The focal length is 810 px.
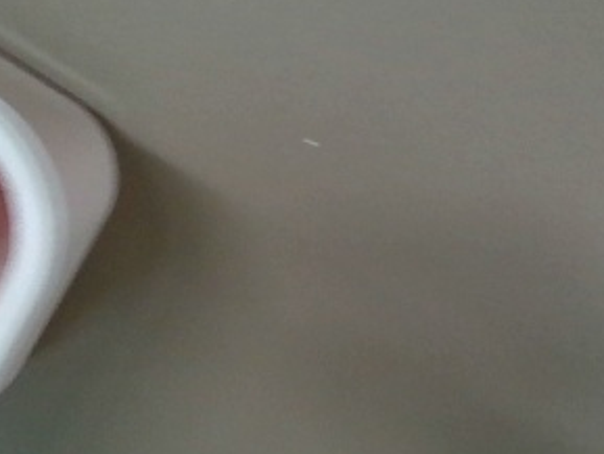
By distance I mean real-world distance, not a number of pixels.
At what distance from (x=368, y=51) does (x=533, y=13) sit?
9.0 cm

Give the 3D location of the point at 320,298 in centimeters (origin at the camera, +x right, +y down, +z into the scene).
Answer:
(1.2, 4.0, 46.5)

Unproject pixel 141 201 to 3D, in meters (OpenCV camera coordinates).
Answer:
(-0.088, -0.015, 0.469)

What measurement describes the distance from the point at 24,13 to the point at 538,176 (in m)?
0.292

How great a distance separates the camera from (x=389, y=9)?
16.65 inches

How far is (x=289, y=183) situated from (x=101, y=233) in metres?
0.111

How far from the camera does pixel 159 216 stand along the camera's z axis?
0.469m

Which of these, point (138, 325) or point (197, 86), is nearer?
point (197, 86)

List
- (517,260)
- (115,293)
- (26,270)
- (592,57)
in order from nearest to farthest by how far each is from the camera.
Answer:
(26,270) → (592,57) → (517,260) → (115,293)

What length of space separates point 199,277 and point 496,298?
168 mm

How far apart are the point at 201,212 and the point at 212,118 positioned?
0.053 m

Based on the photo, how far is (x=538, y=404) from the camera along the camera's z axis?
0.459 meters

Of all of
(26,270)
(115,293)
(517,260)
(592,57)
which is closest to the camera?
(26,270)

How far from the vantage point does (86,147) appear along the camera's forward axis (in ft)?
1.408

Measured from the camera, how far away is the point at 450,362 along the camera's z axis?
462mm

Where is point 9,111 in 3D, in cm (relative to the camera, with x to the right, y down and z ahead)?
(-11.2, -4.5, 33.0)

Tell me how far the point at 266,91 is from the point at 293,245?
87mm

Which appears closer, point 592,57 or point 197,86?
point 592,57

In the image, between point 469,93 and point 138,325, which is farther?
point 138,325

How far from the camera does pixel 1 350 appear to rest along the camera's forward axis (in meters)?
0.360

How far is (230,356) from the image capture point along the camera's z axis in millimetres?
482

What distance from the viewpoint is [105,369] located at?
0.495 m

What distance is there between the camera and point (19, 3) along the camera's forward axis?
17.87 inches
